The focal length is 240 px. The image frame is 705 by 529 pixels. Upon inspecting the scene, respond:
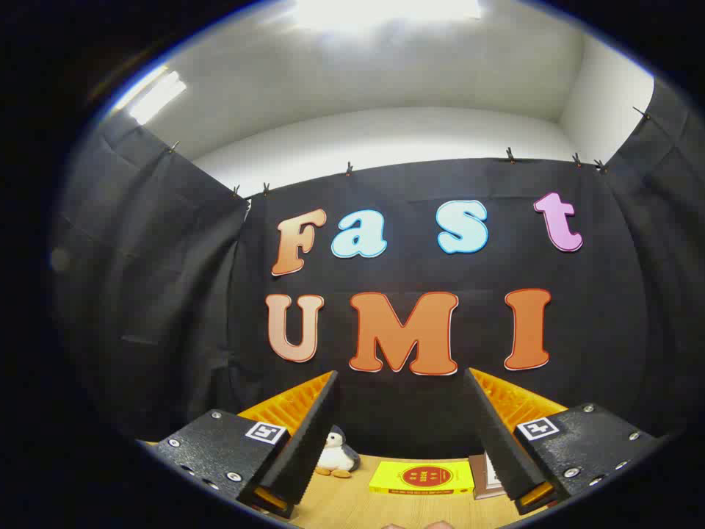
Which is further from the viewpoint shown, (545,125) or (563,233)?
(545,125)

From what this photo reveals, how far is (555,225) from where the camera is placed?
623 mm

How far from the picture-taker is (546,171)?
0.717 meters

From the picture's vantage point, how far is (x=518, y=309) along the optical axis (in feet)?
1.936

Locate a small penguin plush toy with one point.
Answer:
(335, 454)

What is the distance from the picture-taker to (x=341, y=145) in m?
1.734

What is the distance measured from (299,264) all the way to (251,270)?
338 millimetres

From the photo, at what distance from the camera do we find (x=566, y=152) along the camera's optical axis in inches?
44.53

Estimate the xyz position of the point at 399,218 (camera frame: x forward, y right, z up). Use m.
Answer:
(0.914, 0.180, 0.207)

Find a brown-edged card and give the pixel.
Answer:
[485, 476]

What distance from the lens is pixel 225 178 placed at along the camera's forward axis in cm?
214.1

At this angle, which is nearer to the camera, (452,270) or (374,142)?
(452,270)

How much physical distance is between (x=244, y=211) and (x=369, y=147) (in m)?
1.035

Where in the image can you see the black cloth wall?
(143,294)

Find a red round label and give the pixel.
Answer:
(422, 477)

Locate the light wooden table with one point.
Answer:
(349,507)

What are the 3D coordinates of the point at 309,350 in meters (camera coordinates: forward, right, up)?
(0.857, -0.175, -0.366)

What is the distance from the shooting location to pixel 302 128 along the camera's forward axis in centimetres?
204.0

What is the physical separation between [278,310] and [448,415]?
80.7cm

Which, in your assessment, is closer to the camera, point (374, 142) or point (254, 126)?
point (374, 142)

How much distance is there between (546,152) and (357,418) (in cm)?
221.0

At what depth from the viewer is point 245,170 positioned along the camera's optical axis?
2.035 metres
